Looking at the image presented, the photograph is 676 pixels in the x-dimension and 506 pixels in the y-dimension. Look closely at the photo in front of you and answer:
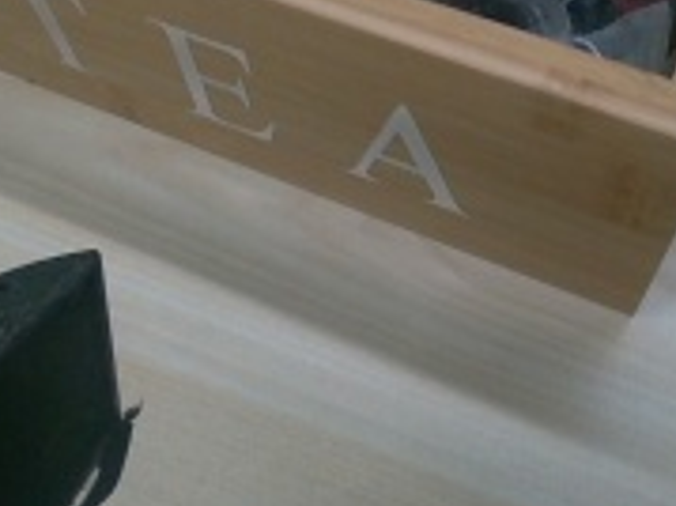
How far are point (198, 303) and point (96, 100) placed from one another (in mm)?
75

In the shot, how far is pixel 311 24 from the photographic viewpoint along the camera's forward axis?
16.9 centimetres

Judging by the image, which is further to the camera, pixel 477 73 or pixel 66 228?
pixel 66 228

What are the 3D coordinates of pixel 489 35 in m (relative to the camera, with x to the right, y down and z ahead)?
(0.030, -0.043, 0.157)

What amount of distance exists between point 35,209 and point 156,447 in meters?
0.081

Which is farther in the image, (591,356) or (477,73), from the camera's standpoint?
(591,356)

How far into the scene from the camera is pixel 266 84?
198mm

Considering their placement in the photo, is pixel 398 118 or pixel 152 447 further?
pixel 152 447

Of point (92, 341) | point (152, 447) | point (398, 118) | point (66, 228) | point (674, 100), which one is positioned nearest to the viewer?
point (92, 341)

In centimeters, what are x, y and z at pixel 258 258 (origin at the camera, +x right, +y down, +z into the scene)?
(-2.1, 0.1, 22.5)

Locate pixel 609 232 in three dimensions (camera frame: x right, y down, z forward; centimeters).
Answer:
(6.1, -0.5, 17.8)

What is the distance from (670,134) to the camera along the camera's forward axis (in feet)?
0.471

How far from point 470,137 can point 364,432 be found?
7.5 cm

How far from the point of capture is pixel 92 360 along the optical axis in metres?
0.083

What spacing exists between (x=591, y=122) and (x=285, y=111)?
0.080m

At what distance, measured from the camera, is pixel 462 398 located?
0.657 feet

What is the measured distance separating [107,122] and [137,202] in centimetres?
3.1

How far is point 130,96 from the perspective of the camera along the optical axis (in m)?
0.238

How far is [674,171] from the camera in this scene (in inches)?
5.94

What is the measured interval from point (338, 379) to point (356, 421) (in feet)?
0.039

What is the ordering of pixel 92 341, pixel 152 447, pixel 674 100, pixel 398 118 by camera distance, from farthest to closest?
pixel 152 447
pixel 398 118
pixel 674 100
pixel 92 341

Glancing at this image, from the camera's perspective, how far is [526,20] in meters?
0.196

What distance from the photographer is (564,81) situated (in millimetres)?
150
